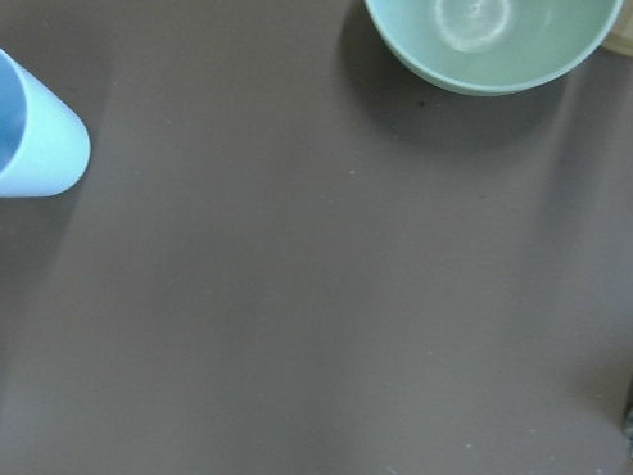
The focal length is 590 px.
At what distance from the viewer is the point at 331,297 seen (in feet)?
1.153

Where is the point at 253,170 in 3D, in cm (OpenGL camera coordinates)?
(-3.8, 4.0, -36.0)

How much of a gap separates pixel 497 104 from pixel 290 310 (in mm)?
174

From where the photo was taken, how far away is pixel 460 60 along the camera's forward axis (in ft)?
1.121

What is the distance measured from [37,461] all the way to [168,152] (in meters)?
0.201

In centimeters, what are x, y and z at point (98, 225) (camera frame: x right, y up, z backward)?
(-13.1, 0.7, -36.6)

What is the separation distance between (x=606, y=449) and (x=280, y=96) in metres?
0.283

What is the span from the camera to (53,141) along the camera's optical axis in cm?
31.8

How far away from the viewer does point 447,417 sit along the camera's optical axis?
0.342 meters

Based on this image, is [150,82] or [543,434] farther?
[150,82]

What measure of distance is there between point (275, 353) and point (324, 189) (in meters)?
0.102

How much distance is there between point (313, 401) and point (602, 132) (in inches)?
9.19

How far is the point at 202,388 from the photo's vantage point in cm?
35.5

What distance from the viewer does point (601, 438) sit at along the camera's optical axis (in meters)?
0.334

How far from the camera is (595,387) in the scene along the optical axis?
0.336 meters

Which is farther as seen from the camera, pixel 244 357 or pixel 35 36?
pixel 35 36

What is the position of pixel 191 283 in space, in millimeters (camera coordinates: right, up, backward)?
(-74, -27, -359)

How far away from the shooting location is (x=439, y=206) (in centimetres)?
35.0

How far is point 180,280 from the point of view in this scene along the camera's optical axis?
36.0 cm

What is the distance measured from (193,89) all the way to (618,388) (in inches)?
12.13
